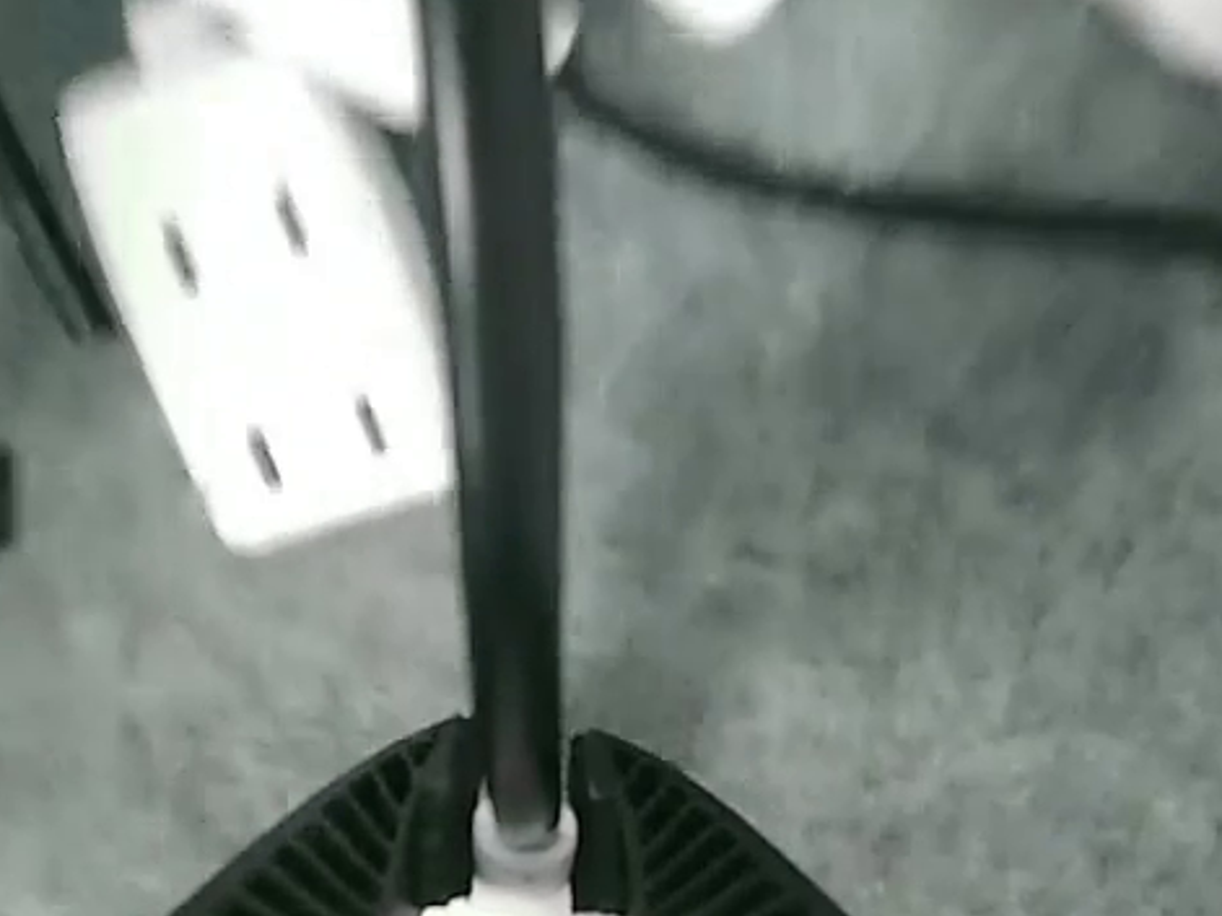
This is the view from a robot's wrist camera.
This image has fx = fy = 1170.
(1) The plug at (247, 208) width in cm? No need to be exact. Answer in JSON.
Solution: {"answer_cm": 3}
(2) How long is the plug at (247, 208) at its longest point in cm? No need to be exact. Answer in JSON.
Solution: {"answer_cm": 5}
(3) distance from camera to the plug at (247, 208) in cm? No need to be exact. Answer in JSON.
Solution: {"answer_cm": 12}
